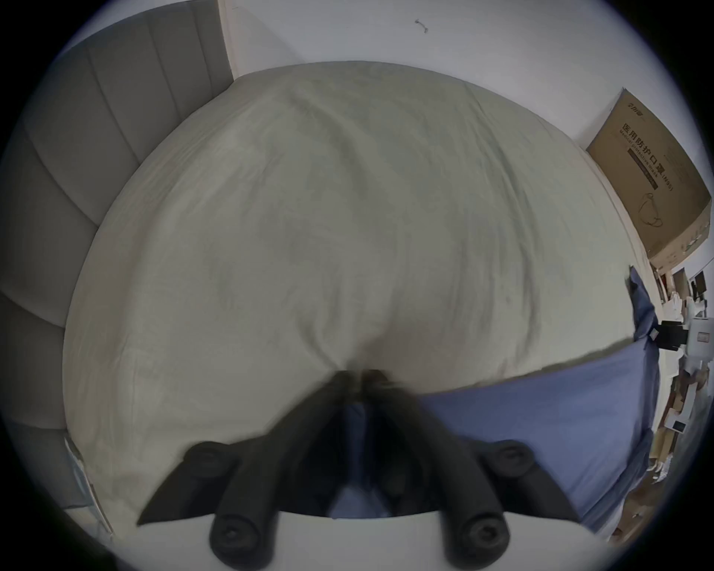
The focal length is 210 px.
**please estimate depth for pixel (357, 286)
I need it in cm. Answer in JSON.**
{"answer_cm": 12.7}

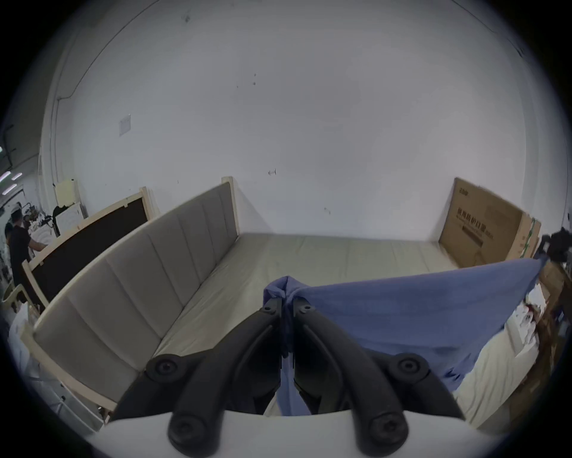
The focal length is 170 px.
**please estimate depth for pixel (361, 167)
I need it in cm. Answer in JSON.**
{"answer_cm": 84.2}

